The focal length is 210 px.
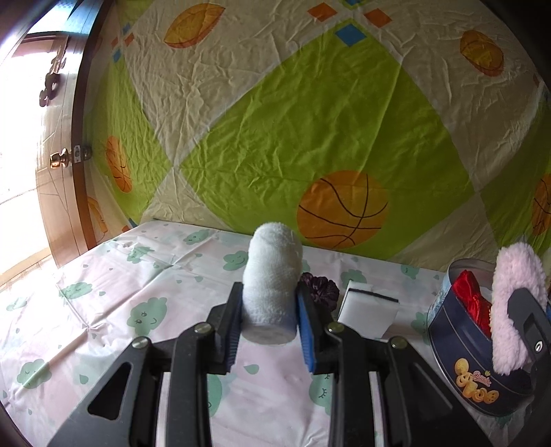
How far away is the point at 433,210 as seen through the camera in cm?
27.4

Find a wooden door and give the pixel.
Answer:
(55, 172)

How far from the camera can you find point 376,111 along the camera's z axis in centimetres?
23.3

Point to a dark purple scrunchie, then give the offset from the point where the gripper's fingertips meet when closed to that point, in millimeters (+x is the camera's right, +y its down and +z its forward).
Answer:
(320,289), offset (62, 30, 111)

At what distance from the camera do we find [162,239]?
0.394 meters

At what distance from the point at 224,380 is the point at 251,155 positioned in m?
0.306

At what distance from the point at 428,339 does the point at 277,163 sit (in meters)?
0.329

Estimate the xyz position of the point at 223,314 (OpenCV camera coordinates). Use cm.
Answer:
(-2.1, 3.6, 9.0)

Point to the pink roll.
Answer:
(503, 321)

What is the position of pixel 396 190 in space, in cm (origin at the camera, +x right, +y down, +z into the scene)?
(19.5, -6.8, 27.6)

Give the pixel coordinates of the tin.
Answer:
(472, 389)

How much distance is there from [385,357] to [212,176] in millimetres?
365

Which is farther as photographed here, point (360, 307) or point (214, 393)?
point (360, 307)

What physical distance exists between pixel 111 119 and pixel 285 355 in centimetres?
64.1

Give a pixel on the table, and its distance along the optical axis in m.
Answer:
[121,303], 0.216 m

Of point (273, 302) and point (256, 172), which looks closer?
point (273, 302)

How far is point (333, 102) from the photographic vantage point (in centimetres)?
24.8

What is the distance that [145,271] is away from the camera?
288 mm

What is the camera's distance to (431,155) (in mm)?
231

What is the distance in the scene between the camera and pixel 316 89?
0.809 feet

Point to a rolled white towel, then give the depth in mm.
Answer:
(272,285), 107 mm

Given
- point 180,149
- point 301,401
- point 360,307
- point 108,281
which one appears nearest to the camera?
point 301,401

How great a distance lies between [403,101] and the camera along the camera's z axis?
0.212 m
